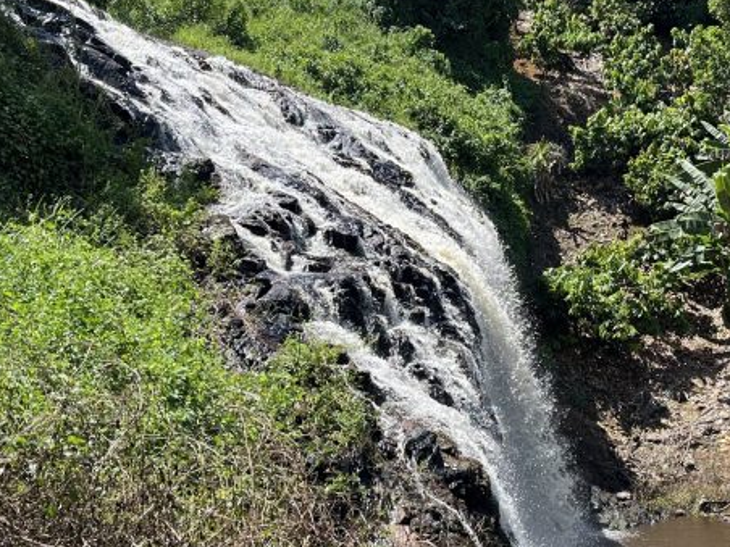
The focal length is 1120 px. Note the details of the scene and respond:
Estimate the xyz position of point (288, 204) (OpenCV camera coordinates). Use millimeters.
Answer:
(-855, -793, 13178)

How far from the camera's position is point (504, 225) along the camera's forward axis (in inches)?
839

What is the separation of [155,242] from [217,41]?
442 inches

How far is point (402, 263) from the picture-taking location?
1289 centimetres

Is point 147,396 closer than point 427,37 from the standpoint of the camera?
Yes

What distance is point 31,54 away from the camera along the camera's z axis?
14738mm

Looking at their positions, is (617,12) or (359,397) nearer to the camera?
(359,397)

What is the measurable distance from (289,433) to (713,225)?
14667 millimetres

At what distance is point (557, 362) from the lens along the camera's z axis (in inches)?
803

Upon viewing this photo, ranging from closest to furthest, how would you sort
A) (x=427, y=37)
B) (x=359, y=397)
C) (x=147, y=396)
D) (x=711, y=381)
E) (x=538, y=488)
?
(x=147, y=396) → (x=359, y=397) → (x=538, y=488) → (x=711, y=381) → (x=427, y=37)

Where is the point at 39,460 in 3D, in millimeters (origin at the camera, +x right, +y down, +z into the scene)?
(-1517, 887, 5512)

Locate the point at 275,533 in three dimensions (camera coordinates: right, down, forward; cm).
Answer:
(-45, 133, 579)

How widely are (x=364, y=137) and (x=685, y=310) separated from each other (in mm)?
8127

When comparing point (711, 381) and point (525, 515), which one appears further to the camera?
point (711, 381)

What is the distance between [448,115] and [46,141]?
10627 millimetres

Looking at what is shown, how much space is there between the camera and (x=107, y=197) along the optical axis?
12.5m

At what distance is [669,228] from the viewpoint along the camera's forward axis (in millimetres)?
21555

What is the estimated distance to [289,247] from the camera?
1227cm

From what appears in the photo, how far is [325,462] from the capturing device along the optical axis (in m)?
8.18

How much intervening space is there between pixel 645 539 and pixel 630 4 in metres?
20.7

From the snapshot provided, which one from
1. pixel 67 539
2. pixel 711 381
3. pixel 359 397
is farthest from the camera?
pixel 711 381

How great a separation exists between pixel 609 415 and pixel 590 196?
24.3 ft

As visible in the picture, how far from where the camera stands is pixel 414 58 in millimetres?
25743
